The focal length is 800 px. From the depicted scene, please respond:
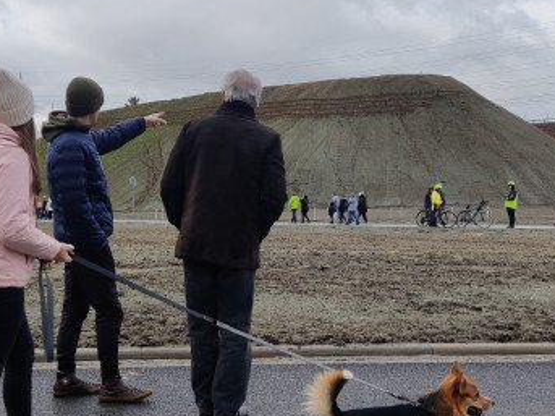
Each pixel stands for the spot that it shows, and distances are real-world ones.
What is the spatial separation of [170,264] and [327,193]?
57.7 meters

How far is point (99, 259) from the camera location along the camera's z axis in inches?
217

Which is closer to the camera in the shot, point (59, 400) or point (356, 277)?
point (59, 400)

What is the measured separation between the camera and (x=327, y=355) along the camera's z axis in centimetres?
712

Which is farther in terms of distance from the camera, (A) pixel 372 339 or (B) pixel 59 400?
(A) pixel 372 339

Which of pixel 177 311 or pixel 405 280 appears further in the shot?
pixel 405 280

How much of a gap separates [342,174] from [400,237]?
157 feet

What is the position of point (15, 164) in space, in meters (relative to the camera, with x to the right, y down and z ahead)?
(-1.23, -0.20, 3.73)

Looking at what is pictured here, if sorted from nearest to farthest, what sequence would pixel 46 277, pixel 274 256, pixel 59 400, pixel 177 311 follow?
1. pixel 46 277
2. pixel 59 400
3. pixel 177 311
4. pixel 274 256

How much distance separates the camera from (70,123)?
5247 mm

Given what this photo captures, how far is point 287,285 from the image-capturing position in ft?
40.2

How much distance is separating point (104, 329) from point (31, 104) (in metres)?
2.15

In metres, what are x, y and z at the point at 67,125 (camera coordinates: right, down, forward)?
(-1.39, -0.54, 5.25)

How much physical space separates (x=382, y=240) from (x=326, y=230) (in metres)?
7.41

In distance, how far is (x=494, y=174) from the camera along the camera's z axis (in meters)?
76.4

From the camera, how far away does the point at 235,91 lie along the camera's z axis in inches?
203

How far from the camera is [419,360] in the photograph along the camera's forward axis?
7.07 meters

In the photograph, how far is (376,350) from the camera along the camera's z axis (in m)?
7.24

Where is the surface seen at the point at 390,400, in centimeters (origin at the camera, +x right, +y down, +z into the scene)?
(82, 140, 579)

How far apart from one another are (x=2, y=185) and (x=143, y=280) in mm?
9358

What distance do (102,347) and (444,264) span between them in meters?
11.6

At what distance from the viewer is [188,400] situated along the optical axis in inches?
224

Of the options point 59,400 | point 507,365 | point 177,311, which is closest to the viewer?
point 59,400
